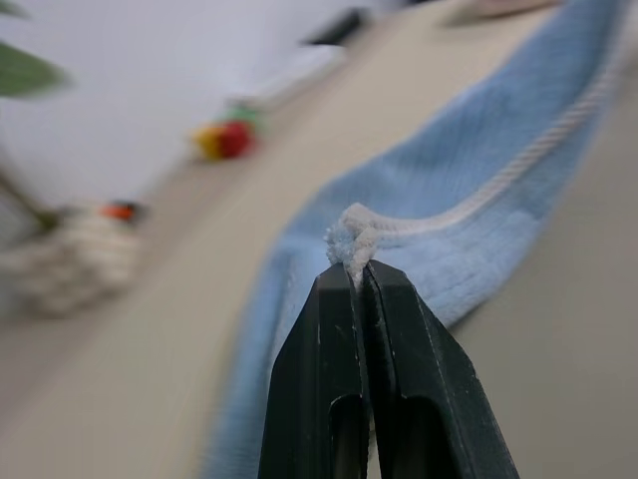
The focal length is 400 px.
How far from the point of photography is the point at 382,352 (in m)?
0.07

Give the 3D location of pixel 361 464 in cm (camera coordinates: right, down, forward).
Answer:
(0.7, 3.6, 6.3)

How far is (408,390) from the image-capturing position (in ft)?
0.19

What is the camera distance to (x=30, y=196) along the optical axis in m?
0.38

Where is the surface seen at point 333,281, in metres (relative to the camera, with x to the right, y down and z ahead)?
(0.003, 0.008, 0.080)

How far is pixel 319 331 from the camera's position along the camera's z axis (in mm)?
67

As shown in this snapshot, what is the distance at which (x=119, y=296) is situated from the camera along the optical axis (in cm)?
39.5

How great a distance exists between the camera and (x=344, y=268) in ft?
0.29

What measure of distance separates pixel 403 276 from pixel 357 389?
29 mm

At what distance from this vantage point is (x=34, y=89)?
1.039 feet

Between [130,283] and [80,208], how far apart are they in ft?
0.30

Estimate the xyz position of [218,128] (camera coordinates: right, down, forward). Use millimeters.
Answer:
(-137, -157, 546)

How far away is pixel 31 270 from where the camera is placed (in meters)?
0.38

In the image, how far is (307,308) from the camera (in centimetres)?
7.4
